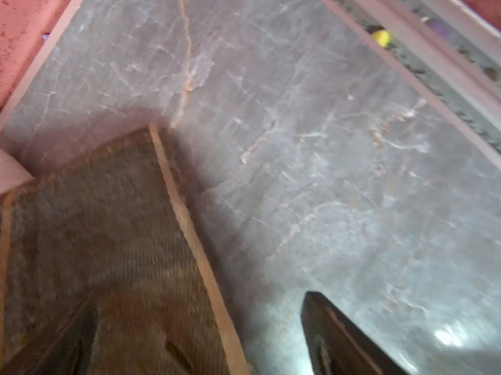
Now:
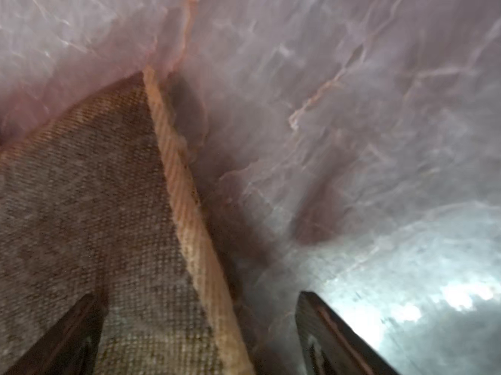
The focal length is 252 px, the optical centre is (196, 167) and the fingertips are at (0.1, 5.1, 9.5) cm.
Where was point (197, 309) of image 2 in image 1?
[186, 249]
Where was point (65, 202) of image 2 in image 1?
[98, 201]
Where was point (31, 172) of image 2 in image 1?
[74, 184]
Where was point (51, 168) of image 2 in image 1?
[88, 180]
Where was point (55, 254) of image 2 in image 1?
[91, 232]
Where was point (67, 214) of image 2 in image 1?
[99, 208]
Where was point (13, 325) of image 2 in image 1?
[59, 278]
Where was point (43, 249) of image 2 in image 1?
[82, 230]
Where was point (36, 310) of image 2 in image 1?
[77, 266]
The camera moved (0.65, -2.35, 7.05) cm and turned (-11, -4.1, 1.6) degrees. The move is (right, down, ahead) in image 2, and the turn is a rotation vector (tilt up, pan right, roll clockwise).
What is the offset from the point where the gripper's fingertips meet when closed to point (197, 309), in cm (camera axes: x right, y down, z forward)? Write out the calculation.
Same point in image 1: (186, 249)
Lens distortion: small
With the camera's turn undone = (186, 249) rotated by (11, 4.1, -1.6) degrees = (206, 198)
Disparity in y = 198 - 309 = -111 px
Pixels from centre = 198 - 167 = 31 px
Depth = (focal length * move down - pixels from centre * move ahead) / disparity = (252 * (-2.35) - 31 * 7.05) / (-111) = (-592.2 - 218.55) / (-111) = -810.75 / (-111) = 7.3 cm
Right of the camera ~ 0.0 cm
Down from the camera ~ 3.9 cm
From the fingertips = (right, down, depth) - fingertips = (0.0, 3.9, 7.3) - (0.1, 5.1, 9.5) = (-0.1, -1.2, -2.2) cm
Between the fingers? no
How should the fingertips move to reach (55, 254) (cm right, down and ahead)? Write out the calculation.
Same point in image 1: (91, 232)
Lens distortion: small
With the camera's turn undone = (91, 232) rotated by (11, 4.1, -1.6) degrees = (116, 184)
Disparity in y = 184 - 254 = -70 px
Pixels from centre = 184 - 167 = 17 px
Depth = (focal length * move down - pixels from centre * move ahead) / disparity = (252 * (-2.35) - 17 * 7.05) / (-70) = (-592.2 - 119.85) / (-70) = -712.05 / (-70) = 10.2 cm
Right of the camera ~ -5.7 cm
Down from the camera ~ 3.3 cm
From the fingertips = (right, down, depth) - fingertips = (-5.7, 3.3, 10.2) - (0.1, 5.1, 9.5) = (-5.8, -1.8, 0.7) cm
Between the fingers? no
